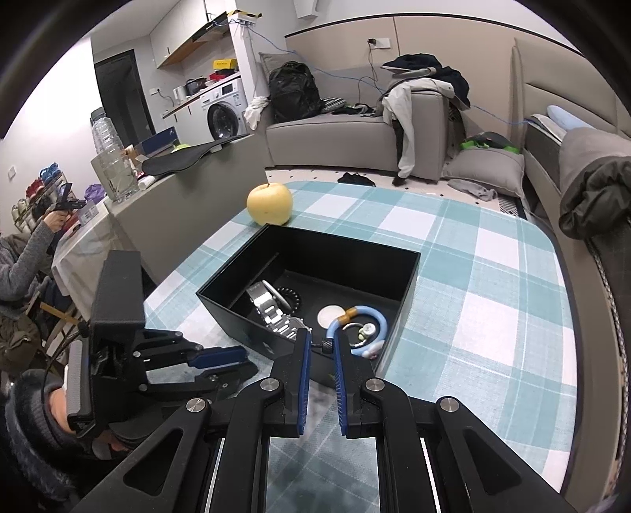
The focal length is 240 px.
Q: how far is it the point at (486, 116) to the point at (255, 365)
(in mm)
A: 1926 millimeters
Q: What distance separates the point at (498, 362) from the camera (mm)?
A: 178 millimeters
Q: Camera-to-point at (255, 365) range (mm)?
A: 217 millimeters
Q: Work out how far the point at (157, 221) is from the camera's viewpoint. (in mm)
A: 371 millimeters
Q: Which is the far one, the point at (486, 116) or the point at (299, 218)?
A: the point at (486, 116)
